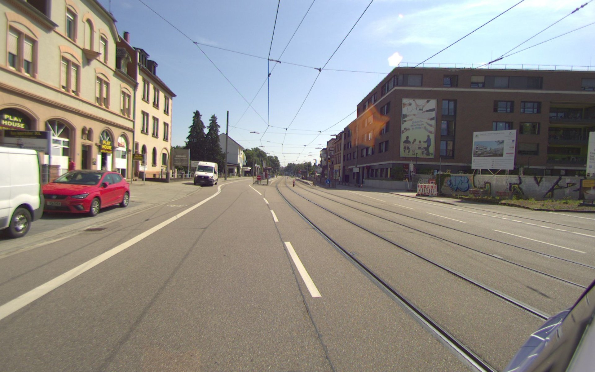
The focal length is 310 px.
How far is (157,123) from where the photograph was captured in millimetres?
37091

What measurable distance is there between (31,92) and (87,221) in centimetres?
1291

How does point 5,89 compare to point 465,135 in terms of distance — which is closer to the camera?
point 5,89

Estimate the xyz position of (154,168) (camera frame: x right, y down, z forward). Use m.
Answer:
(-16.50, -1.63, 36.60)

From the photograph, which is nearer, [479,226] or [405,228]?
[405,228]

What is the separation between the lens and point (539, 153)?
4394cm

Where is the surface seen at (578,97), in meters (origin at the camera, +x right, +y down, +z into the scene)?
(40.20, -11.60, 43.48)

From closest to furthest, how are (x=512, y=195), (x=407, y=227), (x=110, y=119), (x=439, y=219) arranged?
(x=407, y=227) → (x=439, y=219) → (x=512, y=195) → (x=110, y=119)

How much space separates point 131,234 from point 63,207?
4114mm

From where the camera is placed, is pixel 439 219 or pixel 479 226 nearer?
pixel 479 226

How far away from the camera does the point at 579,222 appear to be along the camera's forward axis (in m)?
12.9

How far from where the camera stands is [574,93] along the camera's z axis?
43.5m

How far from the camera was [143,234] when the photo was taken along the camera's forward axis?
729 centimetres

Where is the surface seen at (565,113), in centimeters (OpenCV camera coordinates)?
(3843, -936, 4356)

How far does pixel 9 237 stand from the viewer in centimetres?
653

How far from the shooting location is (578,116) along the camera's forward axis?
143 feet

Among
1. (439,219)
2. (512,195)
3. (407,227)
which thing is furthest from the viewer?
(512,195)

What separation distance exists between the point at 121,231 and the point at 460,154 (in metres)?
47.0

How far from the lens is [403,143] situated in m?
45.3

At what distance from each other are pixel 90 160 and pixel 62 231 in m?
18.7

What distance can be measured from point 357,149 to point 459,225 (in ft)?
195

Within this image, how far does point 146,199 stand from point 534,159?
50805mm

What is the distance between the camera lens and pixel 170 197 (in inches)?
690
